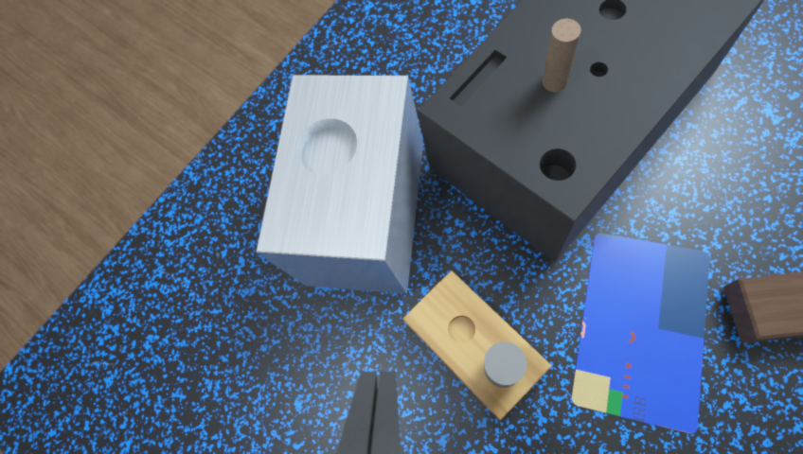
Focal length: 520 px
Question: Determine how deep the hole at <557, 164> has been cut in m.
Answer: 0.016

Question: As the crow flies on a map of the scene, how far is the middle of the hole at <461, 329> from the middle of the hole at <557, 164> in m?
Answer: 0.075

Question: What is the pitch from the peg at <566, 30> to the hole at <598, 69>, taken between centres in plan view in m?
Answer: 0.020

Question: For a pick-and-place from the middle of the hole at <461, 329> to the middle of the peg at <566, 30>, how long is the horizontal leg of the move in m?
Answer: 0.111

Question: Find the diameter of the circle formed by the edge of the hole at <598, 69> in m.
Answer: 0.008

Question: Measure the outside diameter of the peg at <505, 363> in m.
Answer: 0.017

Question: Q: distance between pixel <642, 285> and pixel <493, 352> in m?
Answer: 0.094

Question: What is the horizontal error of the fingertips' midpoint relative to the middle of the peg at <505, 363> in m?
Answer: 0.039

